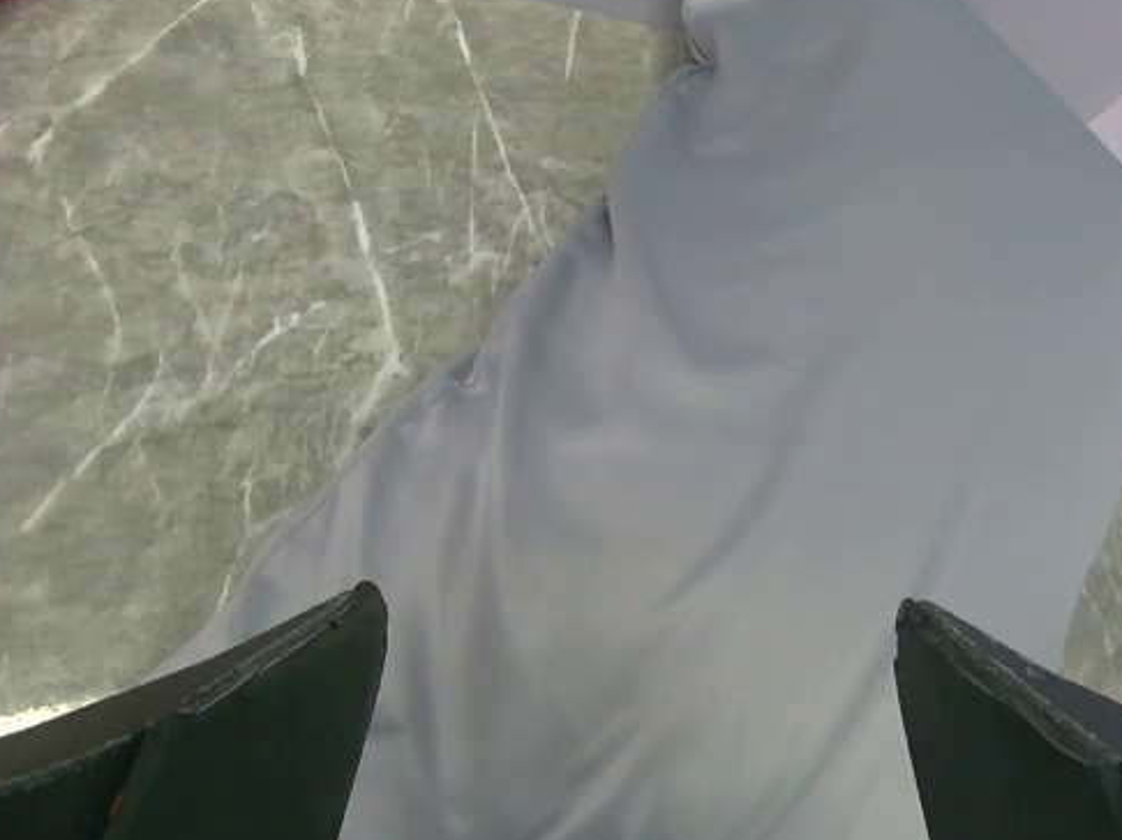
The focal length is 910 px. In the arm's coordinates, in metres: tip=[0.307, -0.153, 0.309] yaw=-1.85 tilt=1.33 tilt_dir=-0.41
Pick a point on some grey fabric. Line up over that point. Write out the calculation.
Grey fabric: at (746, 548)
Spot straight below the gripper: (412, 741)
Gap right in the image ≈ 0.092 m
Gap up in the image ≈ 0.066 m
Image right, in the arm's axes = (cos(yaw), sin(yaw)) = (cos(-1.85), sin(-1.85)) = (-0.276, -0.961)
Image up, in the arm's axes = (-sin(yaw), cos(yaw)) = (0.961, -0.276)
Move = gap right × image right + gap up × image up = 0.092 × (-0.276, -0.961) + 0.066 × (0.961, -0.276) = (0.038, -0.107) m
New position = tip + move = (0.307, -0.153) + (0.038, -0.107) = (0.345, -0.260) m
Length of the move = √(0.038² + (-0.107)²) = 0.114 m
Lined up before moving (within 0.02 m)? 0.114 ≥ 0.02, so no
